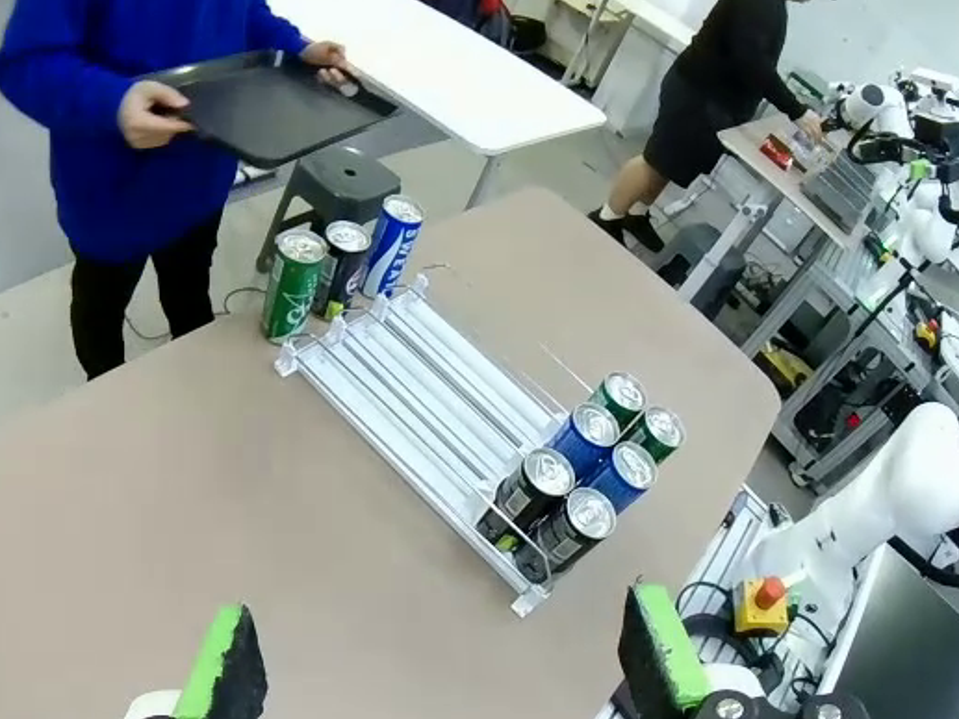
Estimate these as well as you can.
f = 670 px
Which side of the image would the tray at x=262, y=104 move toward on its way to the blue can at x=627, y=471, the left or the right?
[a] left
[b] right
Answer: b
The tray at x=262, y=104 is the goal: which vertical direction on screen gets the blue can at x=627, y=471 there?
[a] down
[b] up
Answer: b
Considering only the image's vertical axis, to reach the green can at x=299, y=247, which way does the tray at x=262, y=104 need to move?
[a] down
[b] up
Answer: a
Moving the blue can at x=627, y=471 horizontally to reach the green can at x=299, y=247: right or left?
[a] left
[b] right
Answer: a
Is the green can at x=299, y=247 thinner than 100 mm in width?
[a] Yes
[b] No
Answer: a
